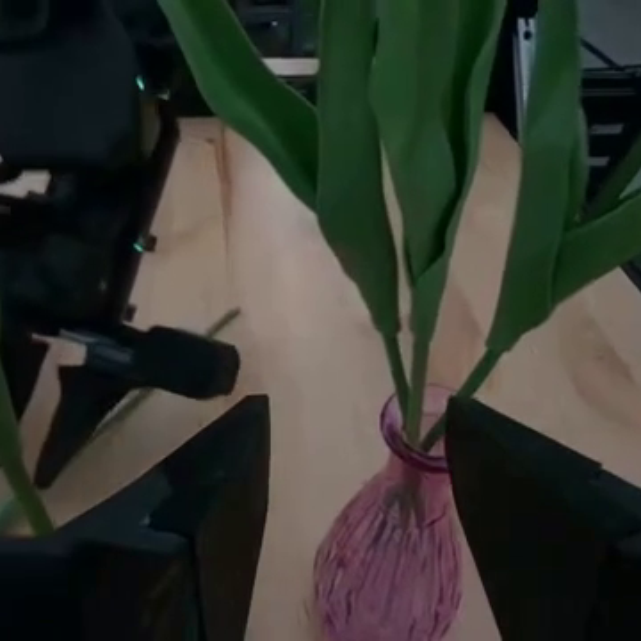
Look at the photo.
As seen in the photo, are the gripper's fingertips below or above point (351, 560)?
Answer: Above
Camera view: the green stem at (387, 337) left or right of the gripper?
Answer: Right
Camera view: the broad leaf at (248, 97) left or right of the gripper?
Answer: Left
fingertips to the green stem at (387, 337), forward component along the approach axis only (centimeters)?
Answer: 5.8 centimeters
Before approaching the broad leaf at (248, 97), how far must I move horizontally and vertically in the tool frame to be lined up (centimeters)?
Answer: 2.4 centimeters to the left, 5.9 centimeters up
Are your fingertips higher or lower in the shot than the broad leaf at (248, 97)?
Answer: Lower
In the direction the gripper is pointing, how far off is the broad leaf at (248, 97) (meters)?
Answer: 0.038 meters
